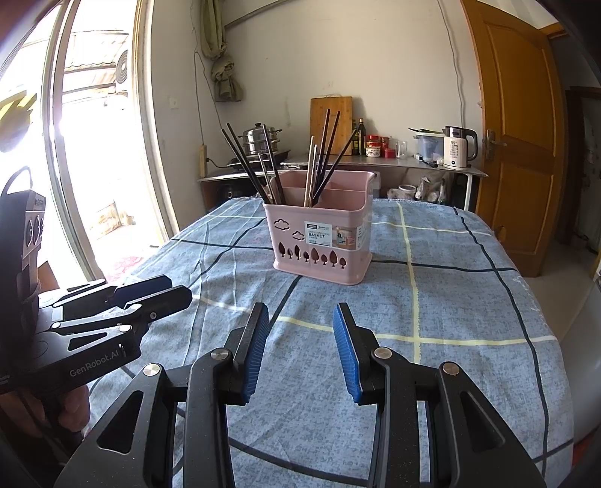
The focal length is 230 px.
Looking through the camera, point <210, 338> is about 9.9in away.
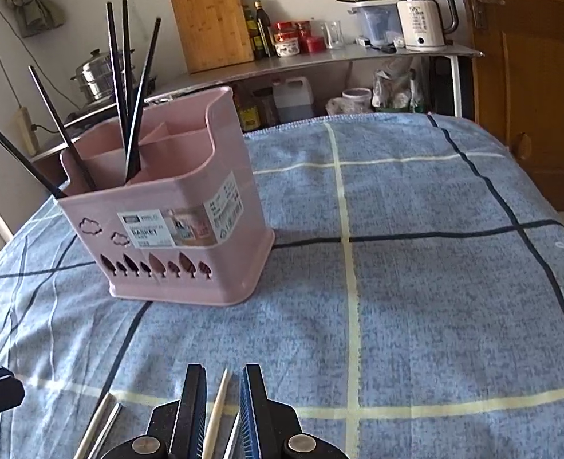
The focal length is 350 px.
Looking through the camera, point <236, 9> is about 50.7in away.
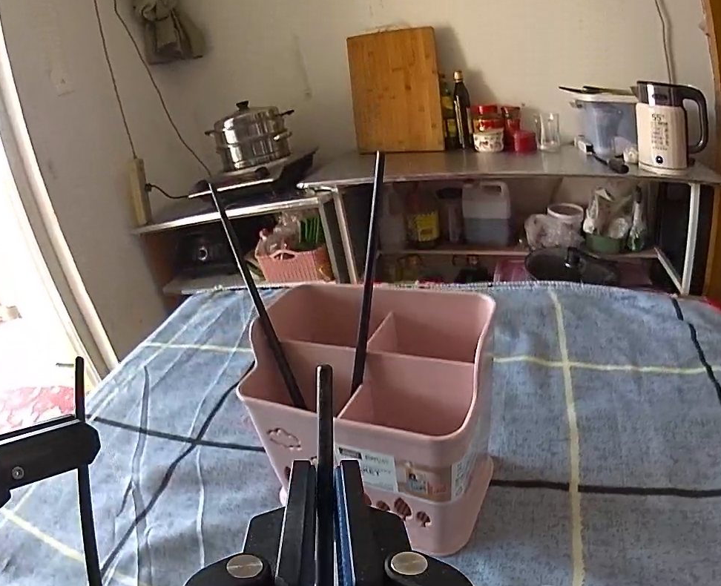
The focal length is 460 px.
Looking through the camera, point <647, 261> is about 52.4in away.
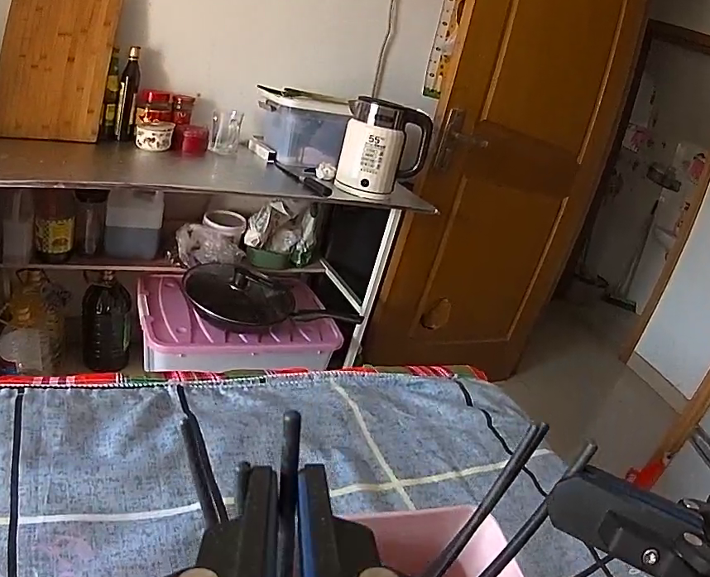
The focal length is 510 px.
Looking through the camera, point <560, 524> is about 5.4in away.
